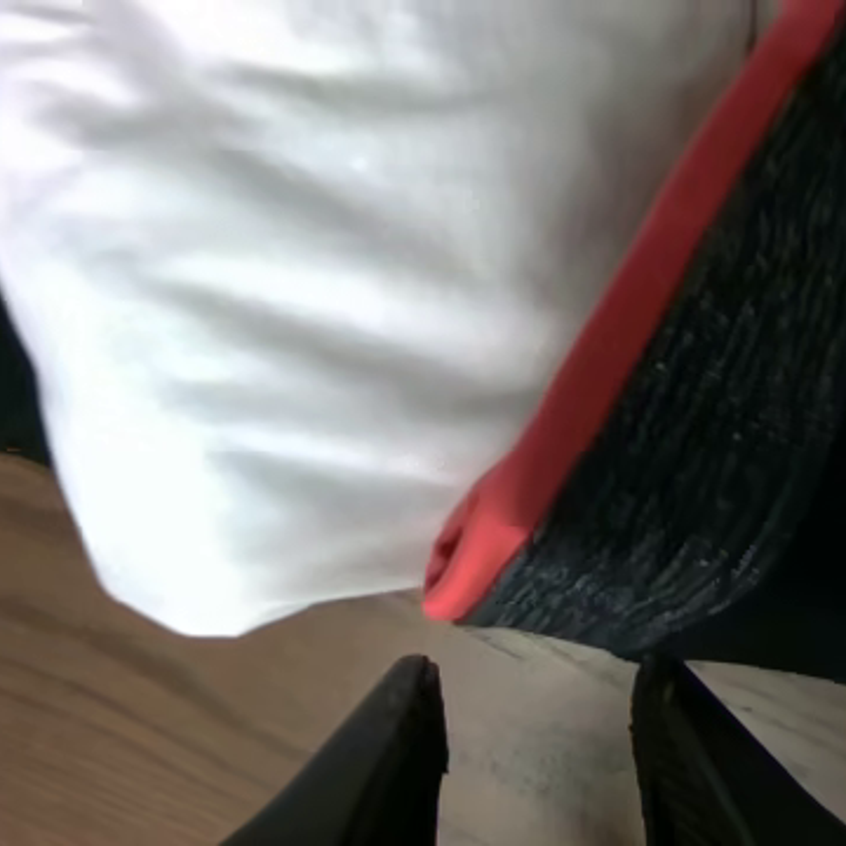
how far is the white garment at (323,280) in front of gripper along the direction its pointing 2.8 inches.
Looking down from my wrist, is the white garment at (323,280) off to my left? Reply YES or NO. YES.
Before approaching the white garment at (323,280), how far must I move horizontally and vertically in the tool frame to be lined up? Left 1.6 inches, then up 1.3 inches.
